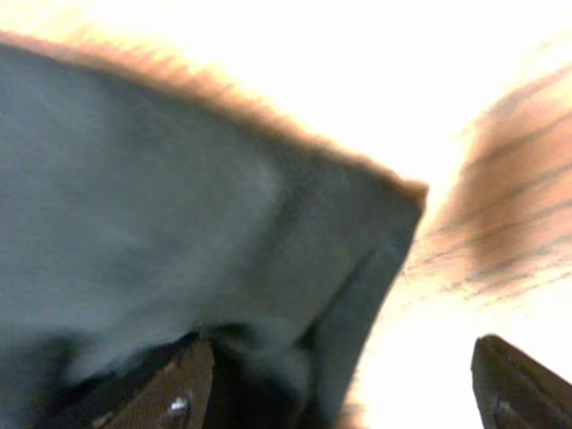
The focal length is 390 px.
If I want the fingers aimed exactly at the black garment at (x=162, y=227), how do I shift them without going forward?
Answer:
60 millimetres to the left and 13 millimetres up.
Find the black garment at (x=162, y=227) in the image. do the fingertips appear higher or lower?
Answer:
The fingertips are lower in the image.
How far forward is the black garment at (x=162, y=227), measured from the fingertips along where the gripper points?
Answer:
Still 44 millimetres.
